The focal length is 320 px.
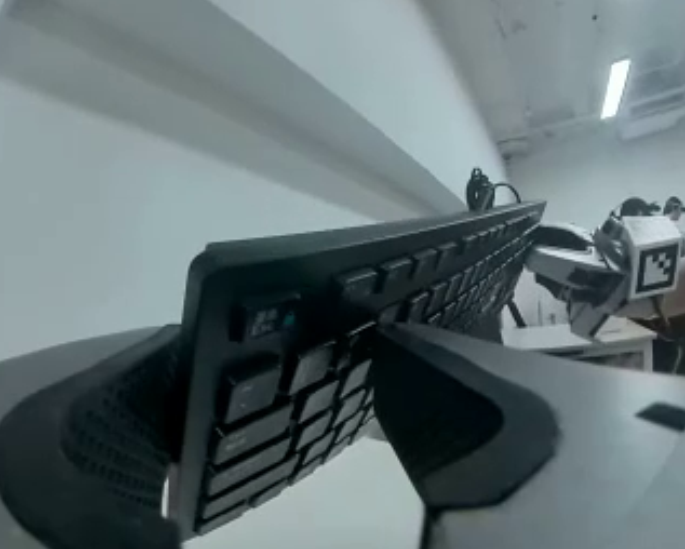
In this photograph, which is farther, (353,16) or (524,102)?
(524,102)

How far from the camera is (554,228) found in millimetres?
386

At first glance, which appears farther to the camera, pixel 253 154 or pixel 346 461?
pixel 346 461

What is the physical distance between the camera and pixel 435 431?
0.321 ft

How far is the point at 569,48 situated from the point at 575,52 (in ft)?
0.41

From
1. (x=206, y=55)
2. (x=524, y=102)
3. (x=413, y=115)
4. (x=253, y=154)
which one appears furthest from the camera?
(x=524, y=102)

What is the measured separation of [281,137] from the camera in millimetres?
672

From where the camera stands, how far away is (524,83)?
9.314 feet

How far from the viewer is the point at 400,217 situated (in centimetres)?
122.1

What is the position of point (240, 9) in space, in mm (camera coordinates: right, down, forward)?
(-139, -377, 348)

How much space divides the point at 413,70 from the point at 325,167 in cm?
66.0

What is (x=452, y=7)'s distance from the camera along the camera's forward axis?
1847 mm

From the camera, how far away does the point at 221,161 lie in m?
0.53

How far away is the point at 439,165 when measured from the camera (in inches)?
45.93

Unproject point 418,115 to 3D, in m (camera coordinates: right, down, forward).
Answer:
(0.277, -0.524, 1.023)

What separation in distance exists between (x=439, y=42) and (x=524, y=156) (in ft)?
11.23

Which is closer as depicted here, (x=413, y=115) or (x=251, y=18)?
(x=251, y=18)

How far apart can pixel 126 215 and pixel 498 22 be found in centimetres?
292.9

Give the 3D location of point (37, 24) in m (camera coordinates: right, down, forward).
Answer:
(-0.406, -0.304, 0.226)

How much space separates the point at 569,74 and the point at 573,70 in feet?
0.24

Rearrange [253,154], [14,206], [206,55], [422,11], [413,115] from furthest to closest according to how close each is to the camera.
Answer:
[422,11], [413,115], [253,154], [206,55], [14,206]

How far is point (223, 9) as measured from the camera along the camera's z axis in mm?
323

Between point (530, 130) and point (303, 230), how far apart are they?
4348 millimetres
